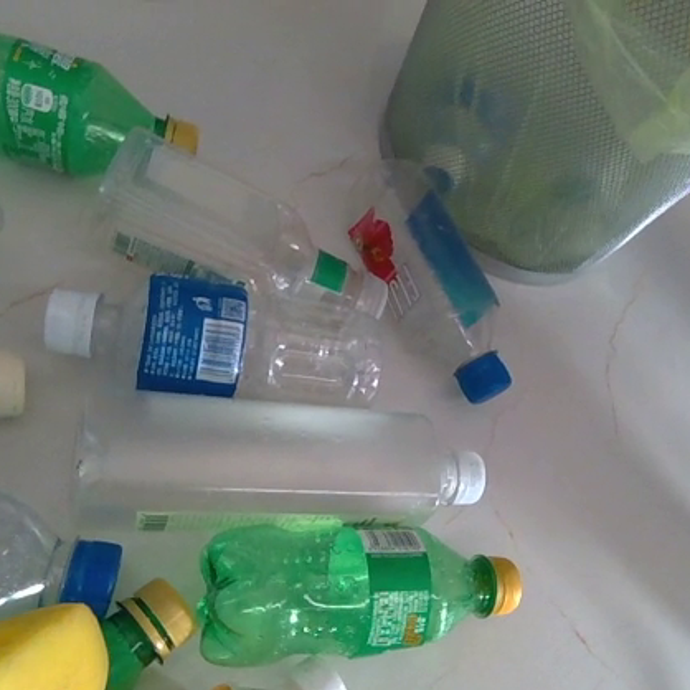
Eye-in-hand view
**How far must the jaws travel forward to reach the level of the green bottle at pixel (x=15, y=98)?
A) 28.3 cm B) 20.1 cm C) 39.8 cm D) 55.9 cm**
A

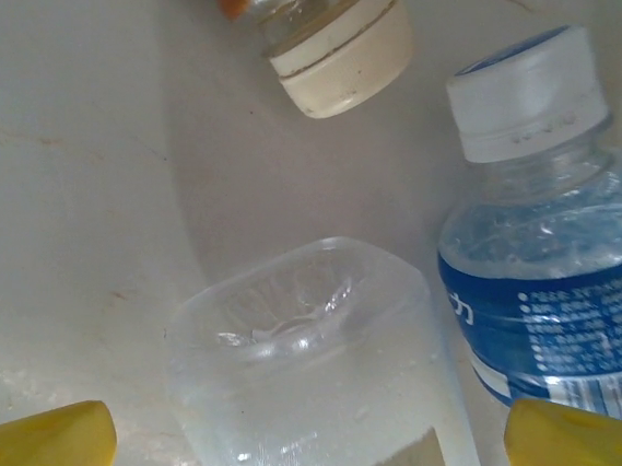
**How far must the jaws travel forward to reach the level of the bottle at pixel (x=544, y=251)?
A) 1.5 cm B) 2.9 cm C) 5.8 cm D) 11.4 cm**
A

